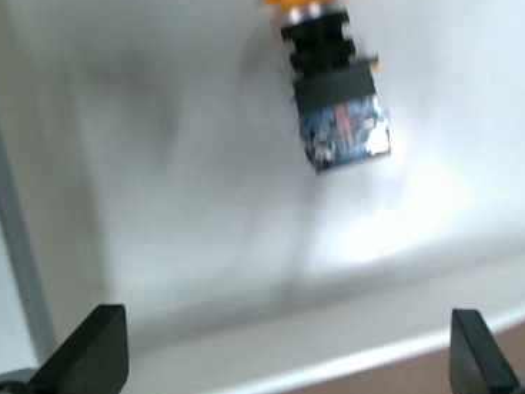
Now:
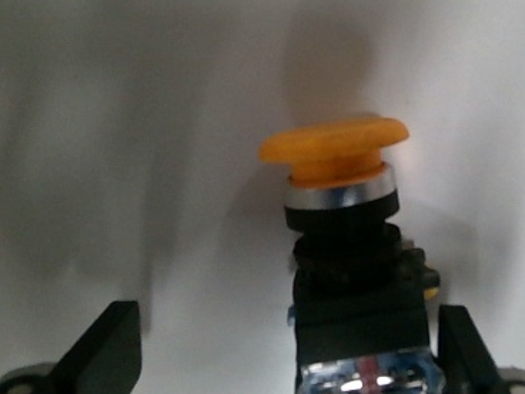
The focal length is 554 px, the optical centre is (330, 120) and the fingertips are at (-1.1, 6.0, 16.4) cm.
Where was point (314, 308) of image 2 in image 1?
[305, 83]
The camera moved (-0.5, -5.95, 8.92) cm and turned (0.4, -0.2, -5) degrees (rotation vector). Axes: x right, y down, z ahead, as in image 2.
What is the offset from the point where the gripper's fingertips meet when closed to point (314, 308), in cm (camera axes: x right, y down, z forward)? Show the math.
In image 1: (305, 83)
Lens distortion: small
Without the rotation = (305, 83) rotated by (-0.4, 0.2, 5) degrees = (310, 85)
Disparity in y = 85 - 308 = -223 px
Pixels from centre = 85 - 120 = -35 px
Depth = (focal length · move down - pixels from centre · move ahead) / disparity = (554 · (-5.95) - (-35) · 8.92) / (-223) = (-3296.3 - (-312.2)) / (-223) = -2984.1 / (-223) = 13.4 cm
Right of the camera = (x - centre x) · depth / focal length = (314 - 330) · 13.4 / 554 = -0.4 cm
Down from the camera = (y - centre y) · depth / focal length = (308 - 120) · 13.4 / 554 = 4.5 cm
From the fingertips = (right, down, depth) - fingertips = (-0.4, 4.5, 13.4) - (-1.1, 6.0, 16.4) = (0.7, -1.5, -3.0) cm
If I closed now, would that point be between the fingertips? maybe
